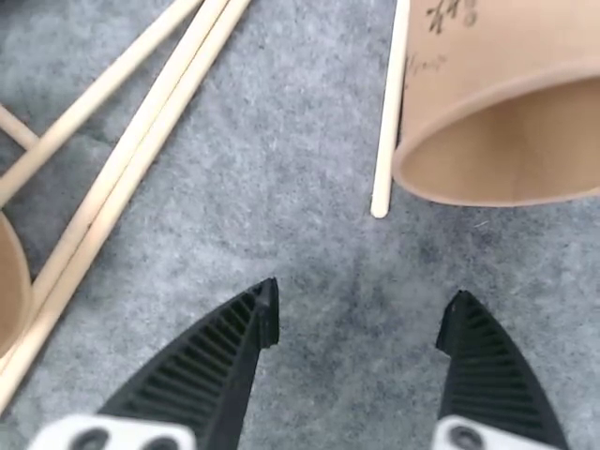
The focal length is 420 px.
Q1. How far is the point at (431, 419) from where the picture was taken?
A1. 13.6 cm

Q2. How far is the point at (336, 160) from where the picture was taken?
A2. 14.2 cm

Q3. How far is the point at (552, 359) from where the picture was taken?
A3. 14.1 cm

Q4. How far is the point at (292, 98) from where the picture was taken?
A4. 14.4 cm

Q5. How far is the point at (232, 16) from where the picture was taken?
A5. 14.1 cm

